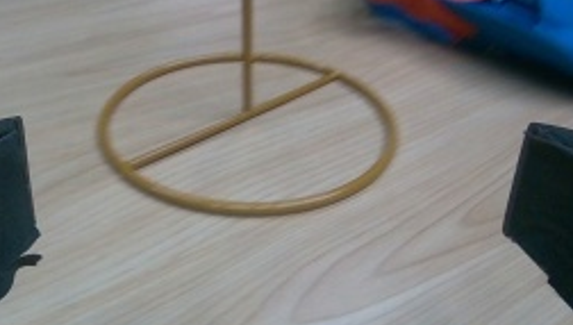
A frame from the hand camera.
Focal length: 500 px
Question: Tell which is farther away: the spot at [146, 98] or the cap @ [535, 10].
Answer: cap @ [535, 10]

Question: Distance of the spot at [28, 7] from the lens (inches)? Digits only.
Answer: 16.2

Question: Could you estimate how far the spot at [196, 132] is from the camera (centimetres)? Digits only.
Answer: 25.4

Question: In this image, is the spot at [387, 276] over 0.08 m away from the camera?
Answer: yes

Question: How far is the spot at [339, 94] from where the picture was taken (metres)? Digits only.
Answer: 0.303

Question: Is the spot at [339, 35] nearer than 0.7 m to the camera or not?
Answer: yes

